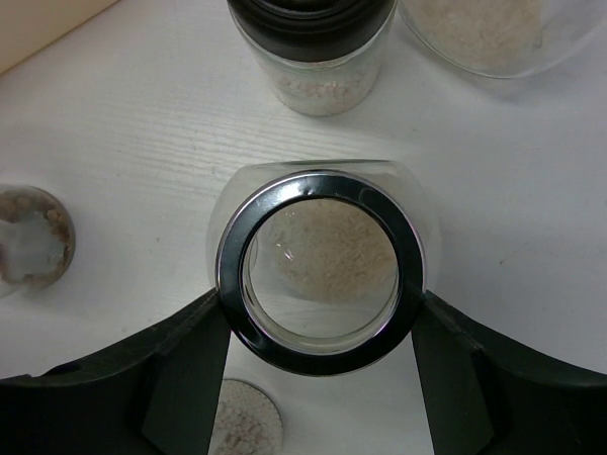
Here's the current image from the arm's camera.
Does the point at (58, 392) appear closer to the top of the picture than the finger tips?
no
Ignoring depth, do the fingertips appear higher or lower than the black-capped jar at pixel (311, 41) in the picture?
lower
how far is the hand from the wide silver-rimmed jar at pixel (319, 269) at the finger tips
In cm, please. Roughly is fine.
7 centimetres
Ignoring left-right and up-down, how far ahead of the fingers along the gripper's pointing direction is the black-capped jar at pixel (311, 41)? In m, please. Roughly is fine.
0.05 metres
